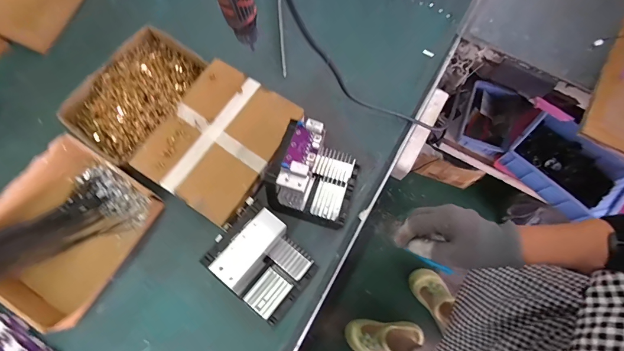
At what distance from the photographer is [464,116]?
0.933 metres

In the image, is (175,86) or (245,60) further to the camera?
(245,60)

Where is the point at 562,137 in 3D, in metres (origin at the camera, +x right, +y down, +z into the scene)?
(0.704, -0.106, 0.946)

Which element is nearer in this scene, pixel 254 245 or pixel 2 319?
pixel 254 245

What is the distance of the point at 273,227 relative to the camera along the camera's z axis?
1.414 feet

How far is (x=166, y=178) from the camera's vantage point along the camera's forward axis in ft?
1.578

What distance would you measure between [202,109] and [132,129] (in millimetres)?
108

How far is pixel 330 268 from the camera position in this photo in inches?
19.62

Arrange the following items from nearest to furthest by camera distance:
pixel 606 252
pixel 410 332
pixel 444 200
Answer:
1. pixel 606 252
2. pixel 410 332
3. pixel 444 200

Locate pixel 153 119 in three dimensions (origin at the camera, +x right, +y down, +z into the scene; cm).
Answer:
(-23.5, -8.4, 49.9)

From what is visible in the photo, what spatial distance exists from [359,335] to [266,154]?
861 millimetres

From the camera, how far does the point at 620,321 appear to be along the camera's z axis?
0.819 ft

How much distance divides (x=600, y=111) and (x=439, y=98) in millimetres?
245

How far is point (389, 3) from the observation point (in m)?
0.637

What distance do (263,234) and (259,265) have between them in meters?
0.074

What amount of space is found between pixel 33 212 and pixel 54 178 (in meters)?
0.055

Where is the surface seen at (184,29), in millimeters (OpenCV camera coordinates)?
(-237, -271, 624)

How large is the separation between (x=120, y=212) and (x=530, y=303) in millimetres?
644

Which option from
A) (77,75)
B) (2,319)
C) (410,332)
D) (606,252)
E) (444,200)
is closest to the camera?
(606,252)

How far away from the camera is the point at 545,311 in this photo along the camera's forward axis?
49.3cm

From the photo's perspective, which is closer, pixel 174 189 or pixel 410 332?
pixel 174 189

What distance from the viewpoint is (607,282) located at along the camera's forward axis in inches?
10.54

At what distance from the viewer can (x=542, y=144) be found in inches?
37.24
